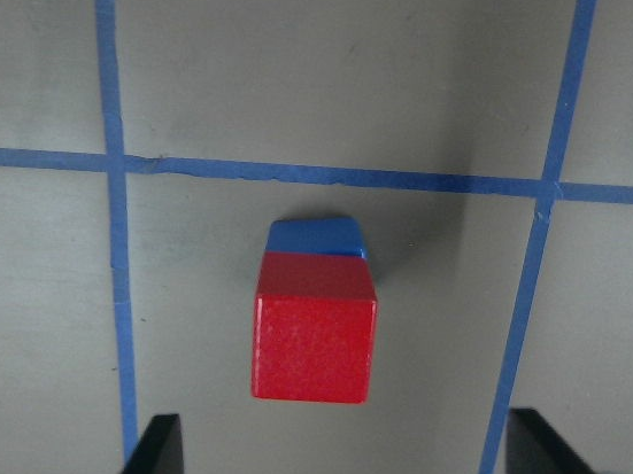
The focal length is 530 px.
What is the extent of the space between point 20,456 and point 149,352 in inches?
5.31

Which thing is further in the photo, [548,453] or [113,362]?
[113,362]

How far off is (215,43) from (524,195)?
20.5 centimetres

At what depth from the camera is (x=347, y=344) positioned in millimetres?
230

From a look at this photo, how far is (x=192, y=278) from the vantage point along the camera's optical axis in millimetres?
344

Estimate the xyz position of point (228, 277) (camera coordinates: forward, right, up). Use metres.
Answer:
(0.344, -0.057, -0.026)

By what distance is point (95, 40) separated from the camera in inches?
11.61

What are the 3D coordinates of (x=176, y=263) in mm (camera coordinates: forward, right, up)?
(340, -90, -17)

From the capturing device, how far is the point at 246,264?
13.45 inches

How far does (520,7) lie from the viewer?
29.7cm

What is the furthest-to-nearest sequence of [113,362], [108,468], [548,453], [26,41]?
[108,468], [113,362], [26,41], [548,453]

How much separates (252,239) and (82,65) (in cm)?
14.1

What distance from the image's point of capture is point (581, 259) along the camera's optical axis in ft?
1.138

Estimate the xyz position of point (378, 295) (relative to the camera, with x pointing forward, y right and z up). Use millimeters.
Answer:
(344, 40, -37)

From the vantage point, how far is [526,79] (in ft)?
1.017

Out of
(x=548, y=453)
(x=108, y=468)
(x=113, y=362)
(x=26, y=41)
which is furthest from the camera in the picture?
(x=108, y=468)

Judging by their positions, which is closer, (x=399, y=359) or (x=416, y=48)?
(x=416, y=48)

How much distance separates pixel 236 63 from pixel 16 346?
0.785ft

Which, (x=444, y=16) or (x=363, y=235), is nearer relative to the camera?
(x=444, y=16)

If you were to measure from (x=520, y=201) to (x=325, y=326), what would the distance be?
0.171m

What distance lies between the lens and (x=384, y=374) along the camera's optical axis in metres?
0.369

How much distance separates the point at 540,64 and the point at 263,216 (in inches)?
7.23

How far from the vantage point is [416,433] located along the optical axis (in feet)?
1.273
